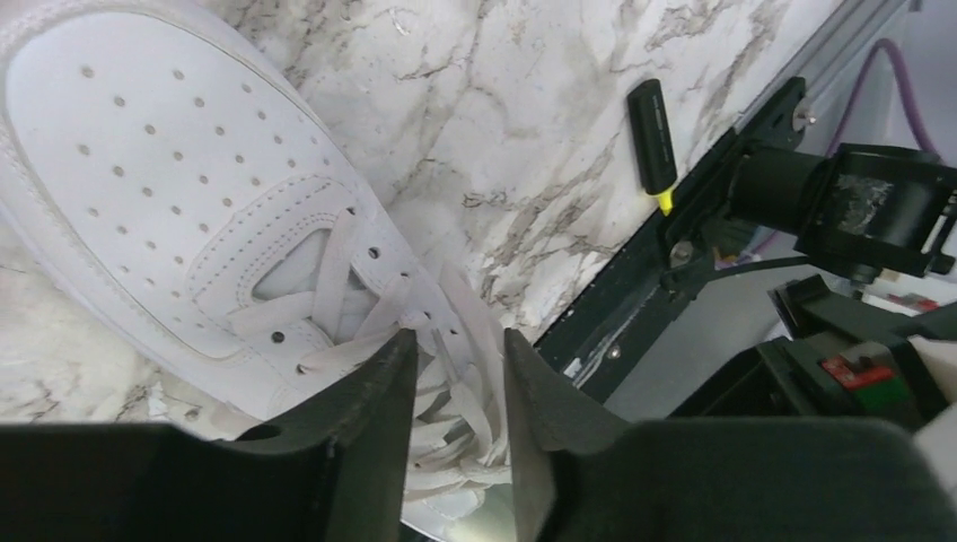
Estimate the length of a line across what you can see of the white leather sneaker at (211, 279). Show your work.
True span ≈ 9.1 cm
Edges: (137, 347), (345, 160)
Span in pixels = √((345 - 137)² + (347 - 160)²) = 280 px
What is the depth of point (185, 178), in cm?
12.6
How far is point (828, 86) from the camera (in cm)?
46.2
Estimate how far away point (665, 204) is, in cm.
35.2
